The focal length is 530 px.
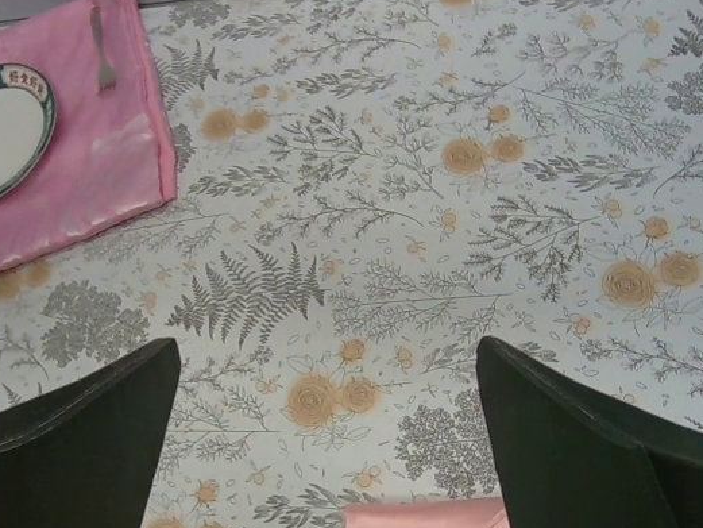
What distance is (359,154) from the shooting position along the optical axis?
529mm

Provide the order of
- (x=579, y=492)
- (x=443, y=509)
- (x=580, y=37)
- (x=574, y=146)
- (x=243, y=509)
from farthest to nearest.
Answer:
(x=580, y=37) → (x=574, y=146) → (x=243, y=509) → (x=443, y=509) → (x=579, y=492)

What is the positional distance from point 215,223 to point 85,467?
45.7cm

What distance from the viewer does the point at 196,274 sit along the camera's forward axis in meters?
0.515

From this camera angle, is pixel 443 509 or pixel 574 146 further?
pixel 574 146

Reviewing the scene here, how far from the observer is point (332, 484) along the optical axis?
425 millimetres

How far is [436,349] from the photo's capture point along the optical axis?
1.471 ft

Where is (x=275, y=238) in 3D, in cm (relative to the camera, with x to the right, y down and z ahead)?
(-7.3, -2.5, 51.3)

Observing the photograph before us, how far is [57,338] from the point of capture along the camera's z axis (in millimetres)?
519

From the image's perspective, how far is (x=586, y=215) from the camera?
1.528ft

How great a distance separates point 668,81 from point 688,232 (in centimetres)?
15.0

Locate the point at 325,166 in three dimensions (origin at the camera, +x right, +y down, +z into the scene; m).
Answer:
(-0.026, -0.096, 0.531)

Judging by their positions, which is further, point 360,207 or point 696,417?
point 360,207

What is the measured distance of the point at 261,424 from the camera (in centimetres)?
45.2

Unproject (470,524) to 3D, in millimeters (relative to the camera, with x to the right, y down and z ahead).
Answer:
(84, 185, 372)

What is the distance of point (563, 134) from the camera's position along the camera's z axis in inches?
19.54

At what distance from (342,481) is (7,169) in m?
0.515

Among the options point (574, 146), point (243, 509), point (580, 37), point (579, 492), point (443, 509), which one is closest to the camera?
point (579, 492)

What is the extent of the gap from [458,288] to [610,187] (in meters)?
0.160

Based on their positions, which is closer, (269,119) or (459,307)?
(459,307)

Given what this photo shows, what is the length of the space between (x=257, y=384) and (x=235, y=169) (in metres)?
0.224

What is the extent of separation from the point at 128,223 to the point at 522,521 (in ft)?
1.721

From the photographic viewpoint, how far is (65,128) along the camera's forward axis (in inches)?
23.82
